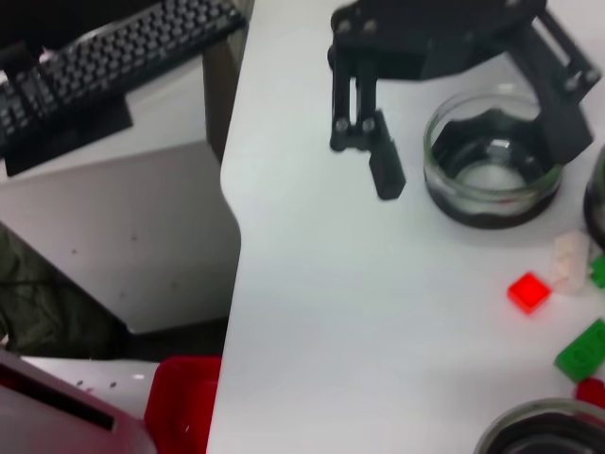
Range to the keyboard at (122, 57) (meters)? approx. 0.77 meters
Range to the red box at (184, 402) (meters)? approx. 0.83 meters
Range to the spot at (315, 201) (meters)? approx. 0.38 meters
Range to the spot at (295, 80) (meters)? approx. 0.44 meters
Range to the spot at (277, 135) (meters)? approx. 0.41 meters
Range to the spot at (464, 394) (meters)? approx. 0.30 meters
